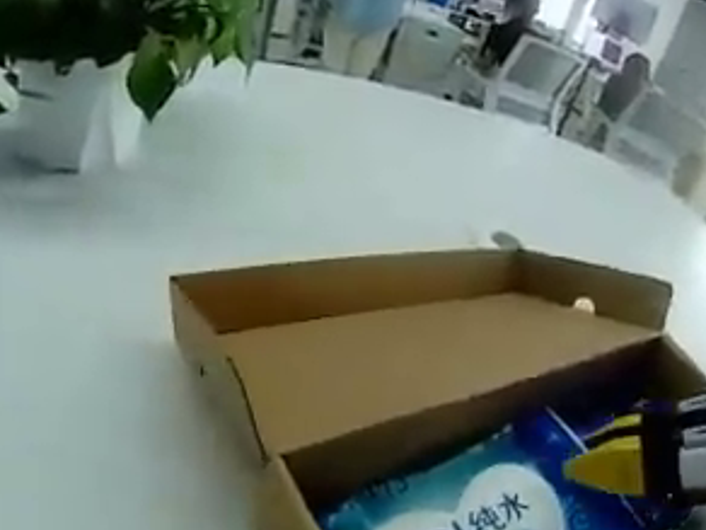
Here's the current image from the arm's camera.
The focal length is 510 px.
### Distance of the shoe box at (453,446) from the lens in centimeters?
23.8

### What depth does the camera see the spot at (112,6) at in centimeters?
35.4

### Find which of the spot at (673,146) and the spot at (591,68) lies farther from the camera.
spot at (591,68)

### Say how far the shoe box at (453,446) is from the spot at (673,146). I need it in centimeters.
299.4

### Now determine: the spot at (571,422) or the spot at (697,71), which is farther from the camera?
spot at (697,71)

